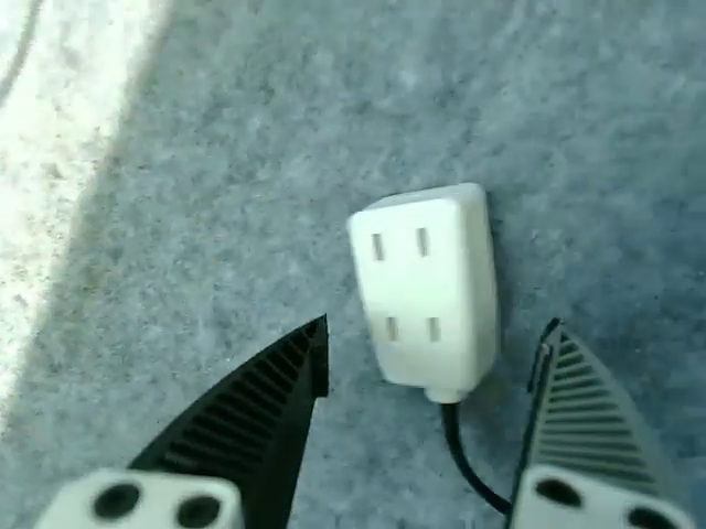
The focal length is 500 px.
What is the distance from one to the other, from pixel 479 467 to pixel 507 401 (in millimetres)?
26

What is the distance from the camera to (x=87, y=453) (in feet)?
0.581

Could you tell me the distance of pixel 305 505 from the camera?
0.575 feet

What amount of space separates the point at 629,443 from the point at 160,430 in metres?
0.145

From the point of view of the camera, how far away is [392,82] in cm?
12.7

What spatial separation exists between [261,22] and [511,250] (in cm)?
8.9

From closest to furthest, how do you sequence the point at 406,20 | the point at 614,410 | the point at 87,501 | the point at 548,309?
the point at 87,501
the point at 614,410
the point at 406,20
the point at 548,309

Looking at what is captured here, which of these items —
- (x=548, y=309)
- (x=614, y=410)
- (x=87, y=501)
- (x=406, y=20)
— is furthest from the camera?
(x=548, y=309)

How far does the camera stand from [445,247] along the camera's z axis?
0.388 feet

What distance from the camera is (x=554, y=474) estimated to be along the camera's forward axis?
0.077 meters

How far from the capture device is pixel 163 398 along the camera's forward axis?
0.545ft

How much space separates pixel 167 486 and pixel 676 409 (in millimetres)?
146

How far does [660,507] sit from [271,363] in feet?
0.245

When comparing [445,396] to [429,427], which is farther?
[429,427]

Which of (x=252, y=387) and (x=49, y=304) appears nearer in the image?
(x=252, y=387)

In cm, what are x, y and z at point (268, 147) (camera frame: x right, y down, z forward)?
(-2.3, -3.2, 13.5)

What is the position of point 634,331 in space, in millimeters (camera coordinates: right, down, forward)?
(80, 19, 143)

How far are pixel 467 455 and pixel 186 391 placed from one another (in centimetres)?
9.4

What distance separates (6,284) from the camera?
0.517 feet

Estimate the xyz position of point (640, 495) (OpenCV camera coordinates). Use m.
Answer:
(0.042, 0.033, 0.072)

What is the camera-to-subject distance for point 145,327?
0.518ft

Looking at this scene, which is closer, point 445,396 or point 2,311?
point 445,396

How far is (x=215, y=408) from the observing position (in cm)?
9.6
